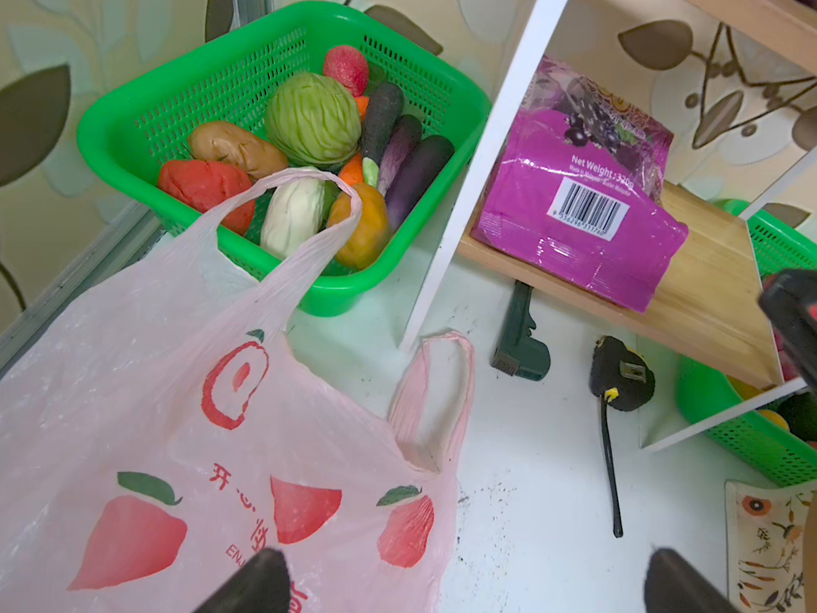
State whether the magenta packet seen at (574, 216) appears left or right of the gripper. right
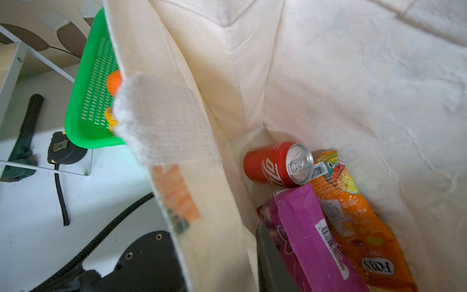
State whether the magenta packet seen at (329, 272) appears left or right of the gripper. right
